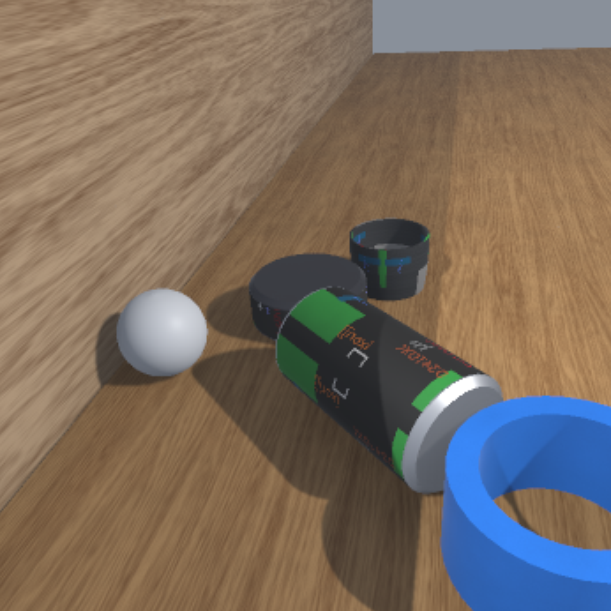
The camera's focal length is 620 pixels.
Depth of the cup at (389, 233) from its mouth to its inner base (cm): 4.0 centimeters
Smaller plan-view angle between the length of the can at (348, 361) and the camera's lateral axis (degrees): 57 degrees
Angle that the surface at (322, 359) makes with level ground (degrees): 57 degrees
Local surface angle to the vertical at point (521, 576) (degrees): 0 degrees
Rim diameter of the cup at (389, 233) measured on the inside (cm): 5.9 centimeters
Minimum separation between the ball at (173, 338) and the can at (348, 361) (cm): 5.7 centimeters
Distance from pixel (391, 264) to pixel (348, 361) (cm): 16.4 centimeters
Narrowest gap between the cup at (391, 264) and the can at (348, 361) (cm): 8.1 centimeters
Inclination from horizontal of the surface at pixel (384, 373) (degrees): 34 degrees
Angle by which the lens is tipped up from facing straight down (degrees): 61 degrees
